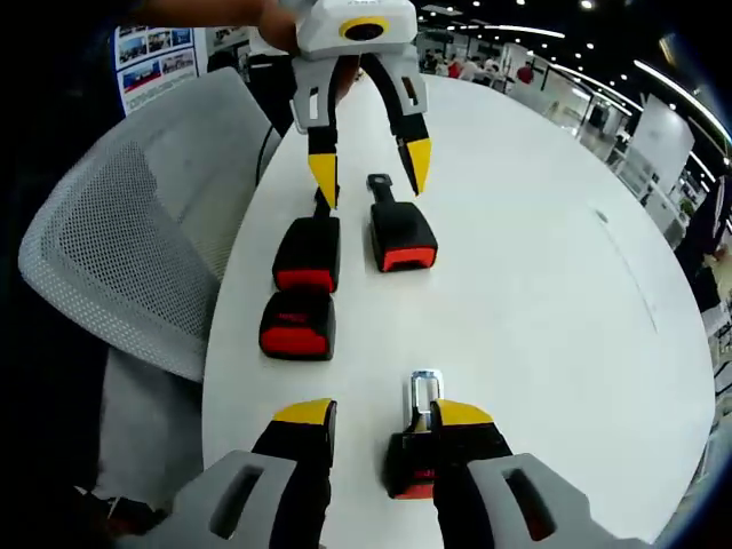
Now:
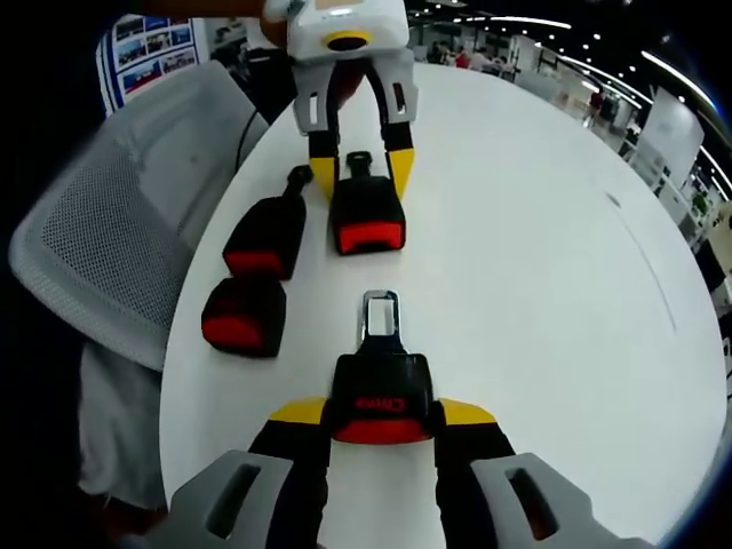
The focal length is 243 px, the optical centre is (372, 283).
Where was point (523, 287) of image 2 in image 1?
[528, 298]
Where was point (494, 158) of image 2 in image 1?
[499, 179]
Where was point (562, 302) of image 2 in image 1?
[559, 310]
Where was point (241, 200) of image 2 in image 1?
[266, 213]
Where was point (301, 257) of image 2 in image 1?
[341, 273]
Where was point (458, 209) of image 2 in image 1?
[472, 230]
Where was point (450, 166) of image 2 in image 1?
[461, 188]
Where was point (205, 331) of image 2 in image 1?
[263, 342]
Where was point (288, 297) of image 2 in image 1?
[334, 310]
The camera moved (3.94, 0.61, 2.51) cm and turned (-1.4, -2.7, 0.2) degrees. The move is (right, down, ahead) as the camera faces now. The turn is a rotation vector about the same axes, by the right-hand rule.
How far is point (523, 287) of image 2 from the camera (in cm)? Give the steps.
In image 1: (528, 298)
Lens distortion: too large to triangulate
Depth ≈ 16.8 cm
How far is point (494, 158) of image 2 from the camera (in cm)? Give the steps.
In image 1: (499, 179)
Lens distortion: too large to triangulate
Depth ≈ 27.8 cm
